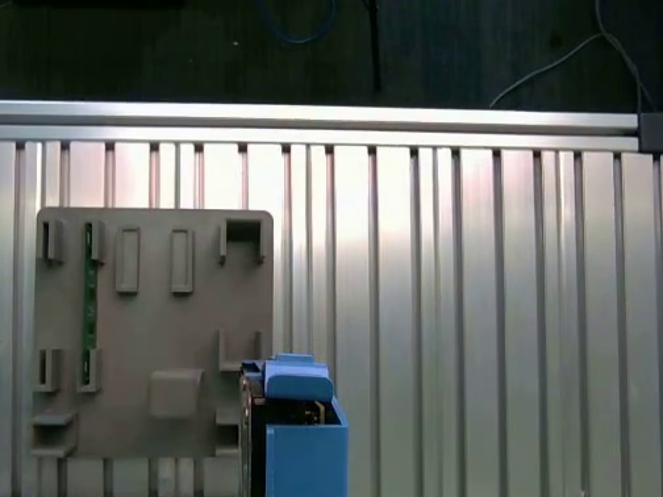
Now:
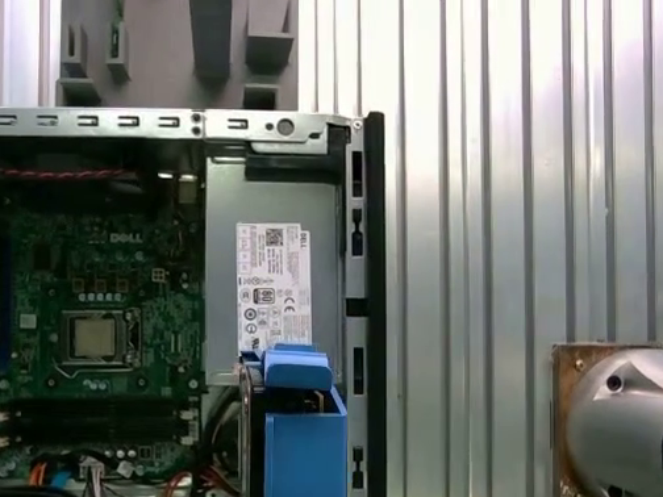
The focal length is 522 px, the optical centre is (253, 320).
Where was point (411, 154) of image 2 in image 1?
[385, 450]
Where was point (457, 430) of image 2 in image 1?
out of view
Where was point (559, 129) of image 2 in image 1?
[535, 418]
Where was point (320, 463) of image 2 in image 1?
moved
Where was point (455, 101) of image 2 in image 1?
[431, 395]
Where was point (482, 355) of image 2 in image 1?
out of view
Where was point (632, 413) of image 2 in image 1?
out of view
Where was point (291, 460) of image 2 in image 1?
moved
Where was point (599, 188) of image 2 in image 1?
[574, 476]
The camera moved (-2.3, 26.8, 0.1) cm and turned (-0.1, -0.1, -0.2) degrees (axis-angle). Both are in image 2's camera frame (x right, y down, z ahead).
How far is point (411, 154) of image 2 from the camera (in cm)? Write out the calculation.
Match in image 1: (385, 450)
Lens distortion: small
Without the rotation = (385, 450) rotated by (0.1, 0.1, 0.2) degrees = (385, 450)
Disparity in y = 450 - 154 = 296 px
Pixels from centre = 450 - 320 = 130 px
Depth = (focal length · move down - pixels from centre · move ahead) / disparity = (522 · 26.8 - 130 · 0.1) / 296 = (13989.6 - 13) / 296 = 13976.6 / 296 = 47.2 cm
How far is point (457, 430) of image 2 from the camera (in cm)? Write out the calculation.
Match in image 1: out of view, so can't triangulate
Depth by eye ≈ 46.8 cm
